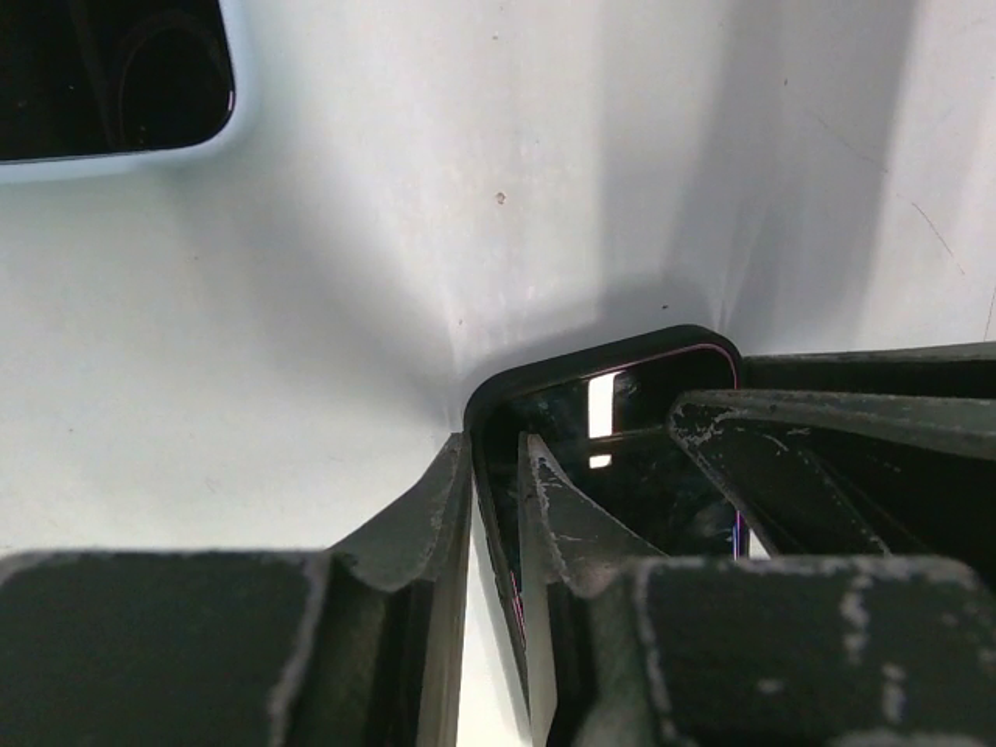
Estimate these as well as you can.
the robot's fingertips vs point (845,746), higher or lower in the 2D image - Higher.
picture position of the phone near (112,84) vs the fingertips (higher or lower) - Higher.
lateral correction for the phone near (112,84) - Left.
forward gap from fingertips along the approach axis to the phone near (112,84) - 0.026 meters.
